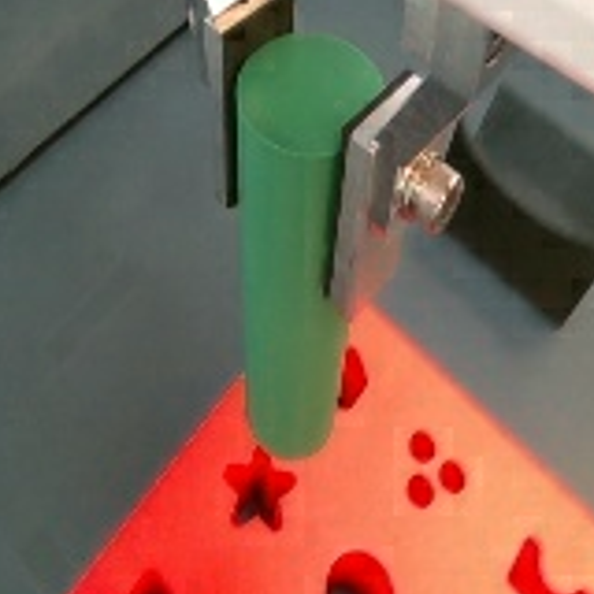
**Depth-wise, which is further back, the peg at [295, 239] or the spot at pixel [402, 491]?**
That's the spot at pixel [402, 491].

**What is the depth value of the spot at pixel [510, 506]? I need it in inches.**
The camera is 12.5 in from the spot at pixel [510, 506].

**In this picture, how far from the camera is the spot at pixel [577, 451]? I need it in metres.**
Roughly 0.392 m.

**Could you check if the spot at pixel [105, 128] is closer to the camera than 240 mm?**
Nope

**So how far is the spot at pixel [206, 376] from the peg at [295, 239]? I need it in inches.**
About 10.2 in apart.

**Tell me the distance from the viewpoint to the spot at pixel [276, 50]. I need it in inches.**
It's about 5.3 in away.

